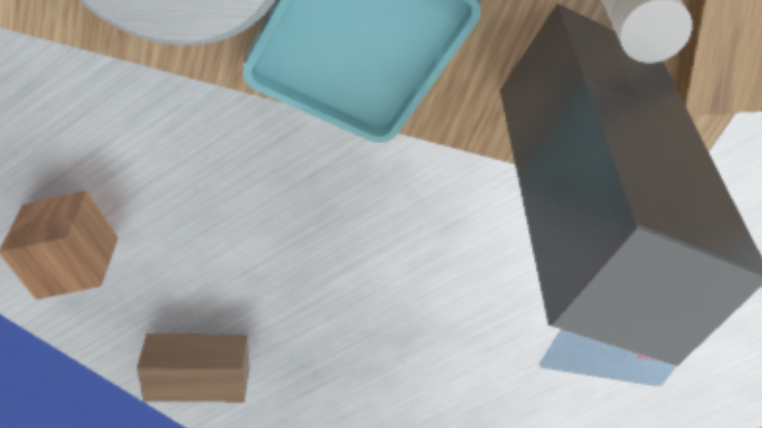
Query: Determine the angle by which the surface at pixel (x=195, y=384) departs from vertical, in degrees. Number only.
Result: 90
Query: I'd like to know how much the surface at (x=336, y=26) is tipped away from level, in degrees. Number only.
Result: 0
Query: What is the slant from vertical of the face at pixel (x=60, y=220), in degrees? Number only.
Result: 0
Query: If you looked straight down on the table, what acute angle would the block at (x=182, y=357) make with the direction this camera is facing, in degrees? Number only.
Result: 87
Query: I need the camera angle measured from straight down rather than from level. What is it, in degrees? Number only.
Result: 42
